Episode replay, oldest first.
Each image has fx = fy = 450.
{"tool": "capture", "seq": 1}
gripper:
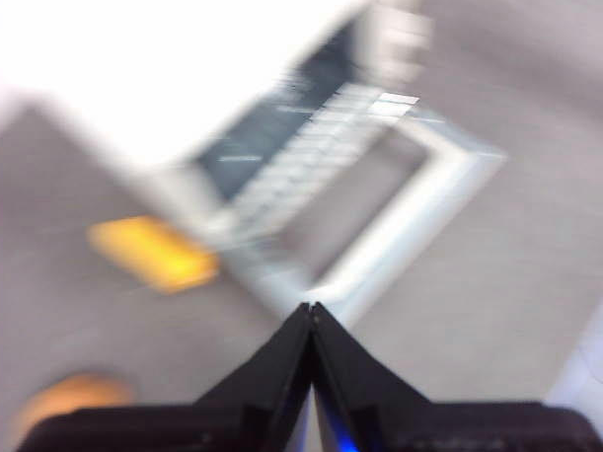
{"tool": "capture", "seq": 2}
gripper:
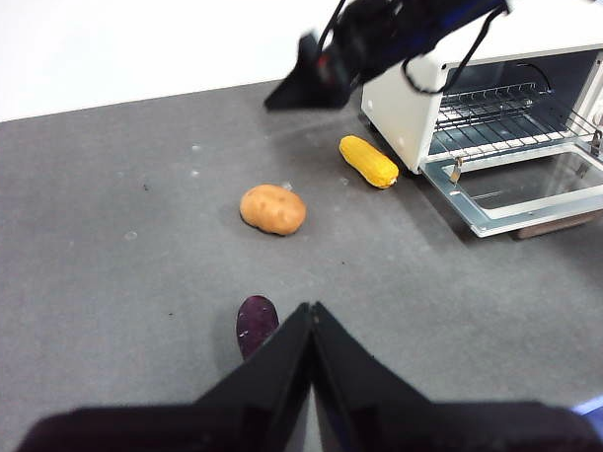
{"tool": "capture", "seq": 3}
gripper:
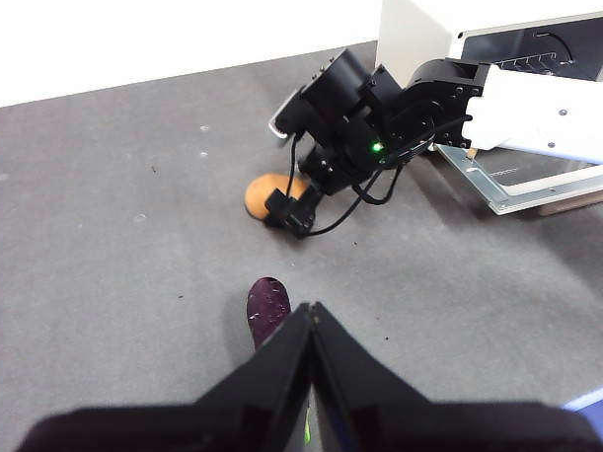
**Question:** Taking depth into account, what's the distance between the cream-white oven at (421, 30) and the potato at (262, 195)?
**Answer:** About 299 millimetres.

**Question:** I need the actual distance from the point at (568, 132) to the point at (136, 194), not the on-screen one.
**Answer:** About 517 millimetres.

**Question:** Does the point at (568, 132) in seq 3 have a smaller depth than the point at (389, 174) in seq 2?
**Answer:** Yes.

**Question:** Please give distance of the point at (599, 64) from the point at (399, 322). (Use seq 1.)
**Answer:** About 434 millimetres.

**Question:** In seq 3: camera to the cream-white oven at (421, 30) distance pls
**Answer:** About 581 millimetres.

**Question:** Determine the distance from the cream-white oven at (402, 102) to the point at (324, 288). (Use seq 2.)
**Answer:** About 303 millimetres.

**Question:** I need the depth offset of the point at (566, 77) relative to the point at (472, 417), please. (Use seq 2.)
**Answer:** About 631 millimetres.

